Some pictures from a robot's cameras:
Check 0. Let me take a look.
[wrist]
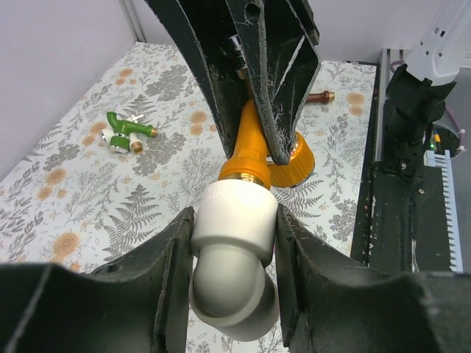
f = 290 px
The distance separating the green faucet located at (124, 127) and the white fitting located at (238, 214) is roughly 21.7 inches.
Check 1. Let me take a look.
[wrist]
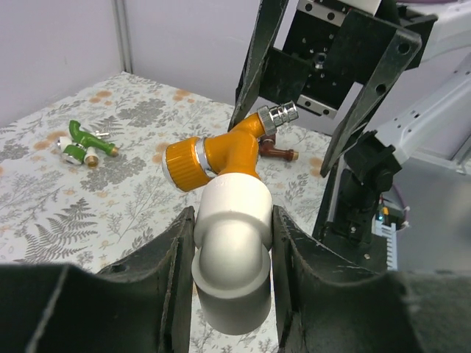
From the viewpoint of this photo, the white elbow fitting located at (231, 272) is 4.3 inches away.
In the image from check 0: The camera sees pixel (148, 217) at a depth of 20.4 inches.
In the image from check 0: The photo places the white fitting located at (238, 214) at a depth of 4.7 inches.
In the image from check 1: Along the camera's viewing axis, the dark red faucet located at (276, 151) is 25.9 inches out.
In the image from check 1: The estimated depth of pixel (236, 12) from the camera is 28.9 inches.
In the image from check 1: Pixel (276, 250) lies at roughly 4.4 inches from the camera.
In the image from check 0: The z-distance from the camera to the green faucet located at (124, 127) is 23.7 inches.
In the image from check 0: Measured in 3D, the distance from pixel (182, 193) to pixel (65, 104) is 17.2 inches.
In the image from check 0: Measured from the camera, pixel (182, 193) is 21.3 inches away.
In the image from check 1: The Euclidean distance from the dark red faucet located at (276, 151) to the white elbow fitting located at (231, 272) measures 22.2 inches.
